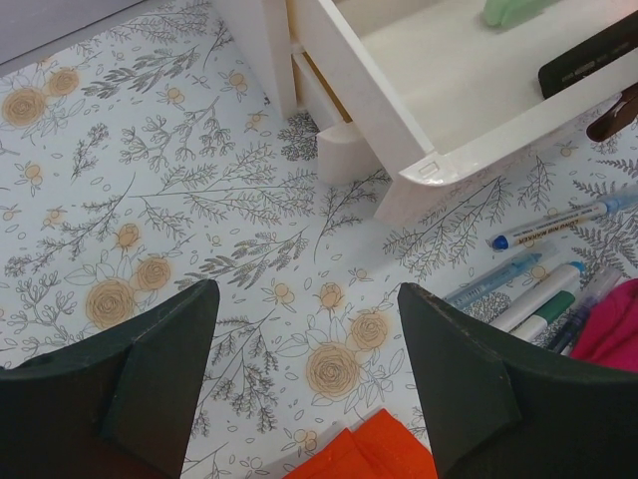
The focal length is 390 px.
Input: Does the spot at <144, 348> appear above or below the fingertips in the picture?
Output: Below.
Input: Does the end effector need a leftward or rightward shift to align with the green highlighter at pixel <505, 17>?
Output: Right.
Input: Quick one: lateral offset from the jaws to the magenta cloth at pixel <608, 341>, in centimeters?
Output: Right by 21.7 cm.
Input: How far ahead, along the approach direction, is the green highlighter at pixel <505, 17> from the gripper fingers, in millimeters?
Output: 190 mm.
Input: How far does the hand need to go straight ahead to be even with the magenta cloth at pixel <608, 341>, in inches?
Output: 1.7 in.
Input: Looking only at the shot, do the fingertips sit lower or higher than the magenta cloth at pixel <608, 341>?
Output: Higher.
